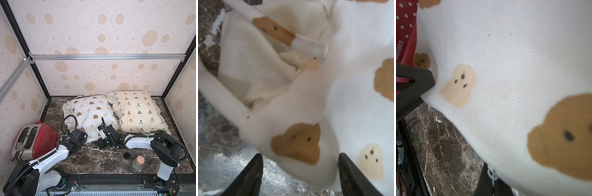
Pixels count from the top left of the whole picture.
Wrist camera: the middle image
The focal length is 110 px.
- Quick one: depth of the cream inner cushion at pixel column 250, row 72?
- Roughly 96 millimeters
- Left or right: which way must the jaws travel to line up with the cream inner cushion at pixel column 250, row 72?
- Left
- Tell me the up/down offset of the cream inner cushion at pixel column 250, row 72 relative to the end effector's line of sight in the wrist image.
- Up: 60 millimeters
